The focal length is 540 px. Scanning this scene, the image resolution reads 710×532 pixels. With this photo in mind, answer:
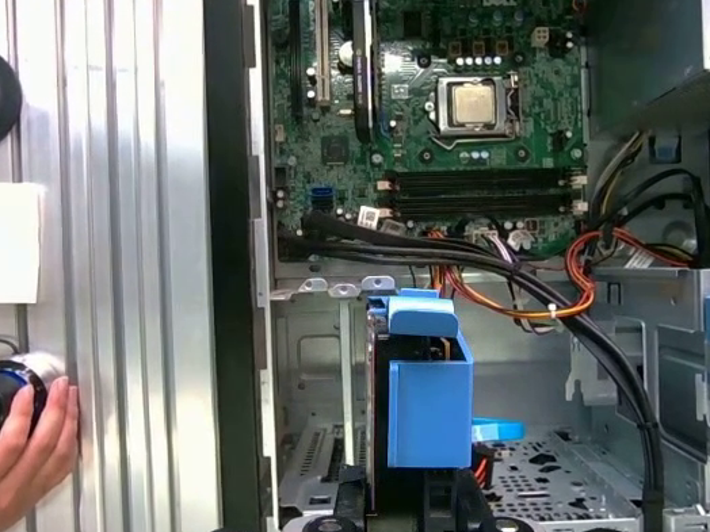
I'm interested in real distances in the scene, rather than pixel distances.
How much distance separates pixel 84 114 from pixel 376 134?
9.41 inches

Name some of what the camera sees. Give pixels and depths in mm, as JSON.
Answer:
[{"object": "slatted table", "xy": [121, 217], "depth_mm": 443}]

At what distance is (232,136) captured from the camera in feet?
0.875

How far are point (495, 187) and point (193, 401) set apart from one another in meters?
0.297

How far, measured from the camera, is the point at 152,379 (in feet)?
1.449

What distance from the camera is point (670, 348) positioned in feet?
0.983

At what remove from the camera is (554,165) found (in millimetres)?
415

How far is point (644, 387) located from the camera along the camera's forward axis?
326 mm

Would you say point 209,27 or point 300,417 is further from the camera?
point 300,417

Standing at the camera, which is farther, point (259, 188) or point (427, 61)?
point (427, 61)

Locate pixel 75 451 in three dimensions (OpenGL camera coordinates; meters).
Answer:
(-0.226, -0.150, -0.435)

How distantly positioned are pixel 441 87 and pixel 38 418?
402 mm

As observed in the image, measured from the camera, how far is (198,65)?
1.453 ft

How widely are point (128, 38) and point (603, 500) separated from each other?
0.485m

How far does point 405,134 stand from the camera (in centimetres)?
41.9

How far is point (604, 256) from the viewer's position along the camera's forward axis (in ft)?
1.291

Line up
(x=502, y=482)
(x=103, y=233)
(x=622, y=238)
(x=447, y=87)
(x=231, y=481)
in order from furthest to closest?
(x=103, y=233) → (x=447, y=87) → (x=622, y=238) → (x=502, y=482) → (x=231, y=481)

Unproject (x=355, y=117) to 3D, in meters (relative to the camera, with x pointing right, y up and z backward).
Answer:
(0.001, 0.099, -0.359)
